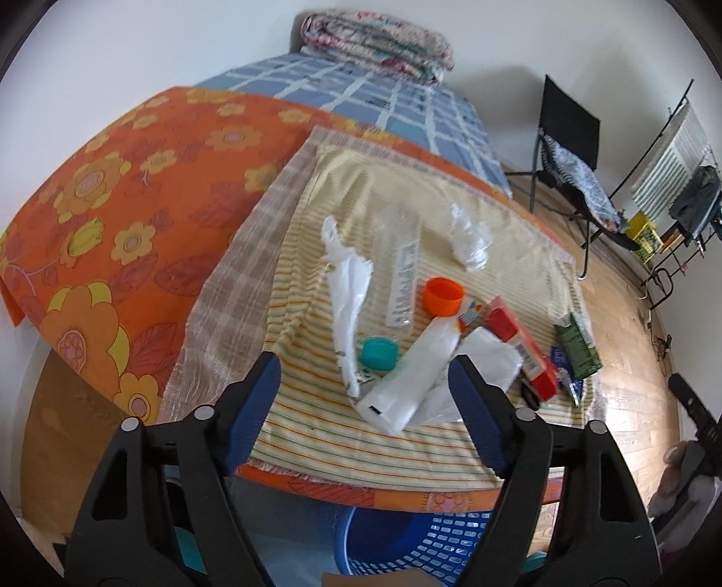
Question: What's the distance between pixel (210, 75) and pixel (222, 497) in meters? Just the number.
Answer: 1.024

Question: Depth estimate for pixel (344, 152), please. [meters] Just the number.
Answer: 0.413

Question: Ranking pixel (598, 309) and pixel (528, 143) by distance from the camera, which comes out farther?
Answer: pixel (528, 143)

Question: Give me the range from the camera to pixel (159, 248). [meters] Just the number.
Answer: 0.252

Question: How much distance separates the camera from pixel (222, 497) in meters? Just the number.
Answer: 0.042

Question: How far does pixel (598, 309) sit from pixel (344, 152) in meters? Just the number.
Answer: 1.491

